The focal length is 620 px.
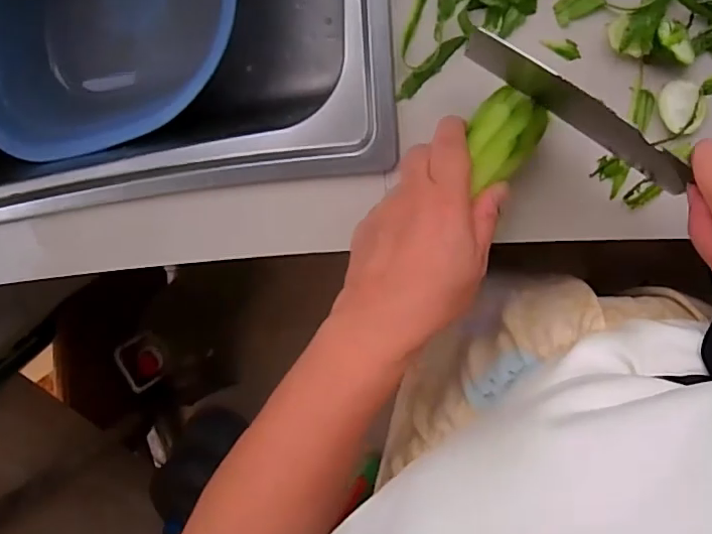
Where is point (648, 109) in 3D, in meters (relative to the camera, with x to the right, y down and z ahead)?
(0.189, -0.110, 0.372)

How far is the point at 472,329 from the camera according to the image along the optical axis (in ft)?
1.47

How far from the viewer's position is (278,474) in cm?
32.0

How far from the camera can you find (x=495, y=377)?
36.9cm

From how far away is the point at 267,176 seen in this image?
0.43 m

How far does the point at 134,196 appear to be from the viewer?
0.45 metres

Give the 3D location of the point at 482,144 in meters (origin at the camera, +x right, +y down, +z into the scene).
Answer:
(0.074, -0.074, 0.362)

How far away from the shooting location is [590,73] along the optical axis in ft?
1.22

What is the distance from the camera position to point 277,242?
42.9 cm

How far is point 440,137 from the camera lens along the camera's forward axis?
368 millimetres

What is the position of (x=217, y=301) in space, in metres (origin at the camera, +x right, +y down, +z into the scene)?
(-0.293, 0.067, 1.283)

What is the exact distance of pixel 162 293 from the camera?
3.889ft
